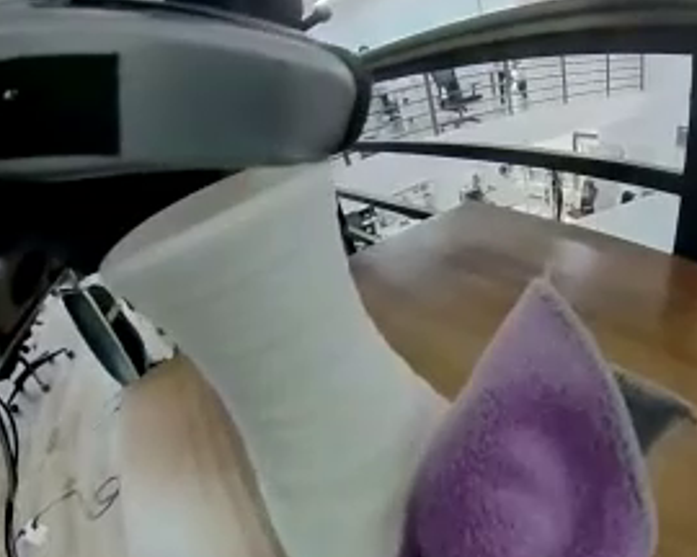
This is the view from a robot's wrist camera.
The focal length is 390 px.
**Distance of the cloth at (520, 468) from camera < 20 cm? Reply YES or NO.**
YES

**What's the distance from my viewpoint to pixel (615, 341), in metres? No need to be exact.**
0.27 m

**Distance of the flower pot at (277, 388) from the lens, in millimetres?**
98 mm

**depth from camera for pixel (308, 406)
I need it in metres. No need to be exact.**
0.10 m

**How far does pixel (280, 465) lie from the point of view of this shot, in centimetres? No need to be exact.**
11 cm

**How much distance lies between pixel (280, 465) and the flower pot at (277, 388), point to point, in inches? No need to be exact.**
1 in

